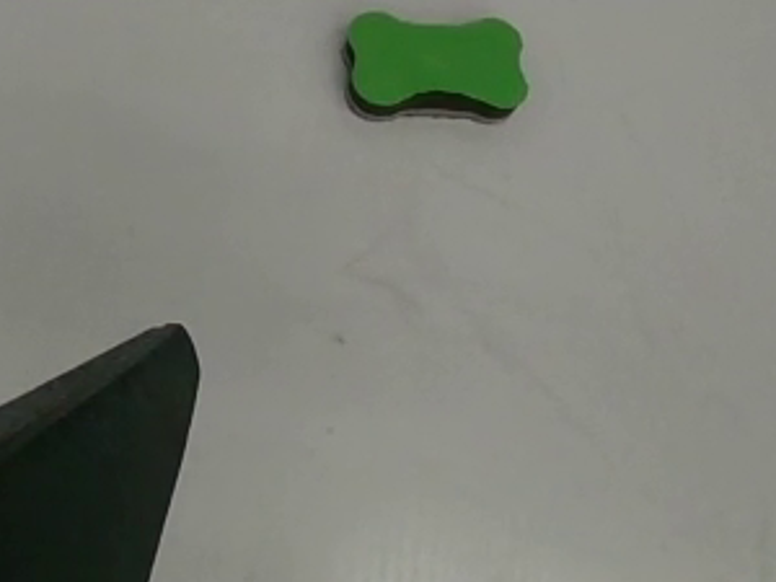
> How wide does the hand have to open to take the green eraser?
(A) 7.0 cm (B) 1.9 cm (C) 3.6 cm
(C)
